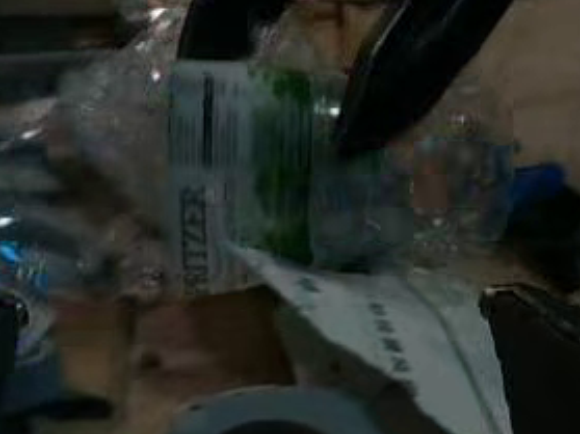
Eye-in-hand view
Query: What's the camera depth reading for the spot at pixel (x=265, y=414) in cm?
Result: 21.2 cm.
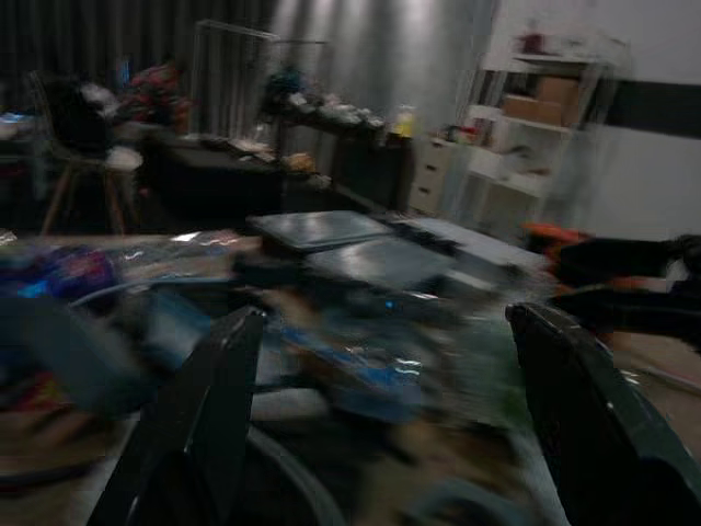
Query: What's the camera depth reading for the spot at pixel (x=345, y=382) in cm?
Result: 30.2 cm.
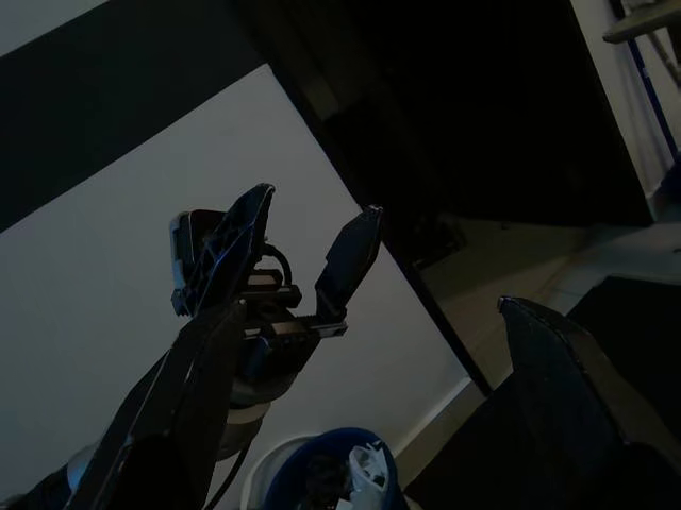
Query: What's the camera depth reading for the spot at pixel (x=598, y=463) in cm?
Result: 7.0 cm.
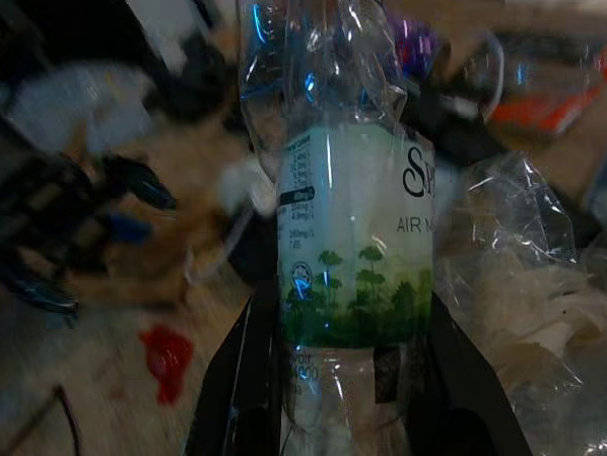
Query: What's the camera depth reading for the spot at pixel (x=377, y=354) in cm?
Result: 6.8 cm.
